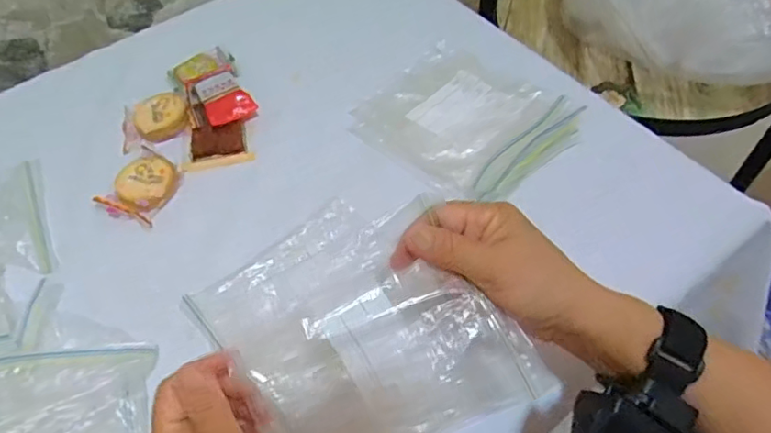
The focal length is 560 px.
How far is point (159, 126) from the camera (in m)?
0.529
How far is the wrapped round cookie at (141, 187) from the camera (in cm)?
49.1
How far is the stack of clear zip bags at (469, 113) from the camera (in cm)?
51.3
